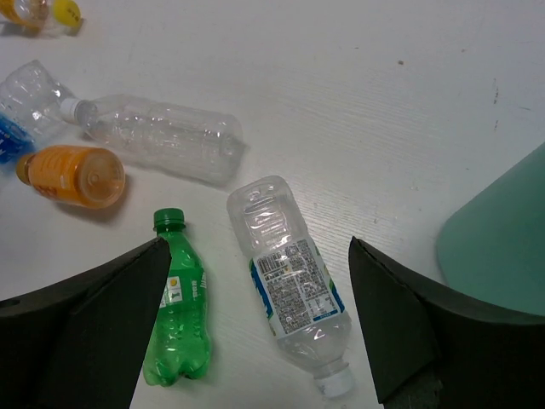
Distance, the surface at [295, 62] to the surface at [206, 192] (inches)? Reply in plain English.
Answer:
It's about 8 inches.
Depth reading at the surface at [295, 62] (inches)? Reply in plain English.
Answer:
Depth: 16 inches.
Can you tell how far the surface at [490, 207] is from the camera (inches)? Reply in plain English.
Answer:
It's 9 inches away.
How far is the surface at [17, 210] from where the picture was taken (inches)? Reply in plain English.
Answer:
The camera is 16 inches from the surface at [17, 210].
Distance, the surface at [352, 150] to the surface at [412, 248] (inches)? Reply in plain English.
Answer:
Approximately 5 inches.
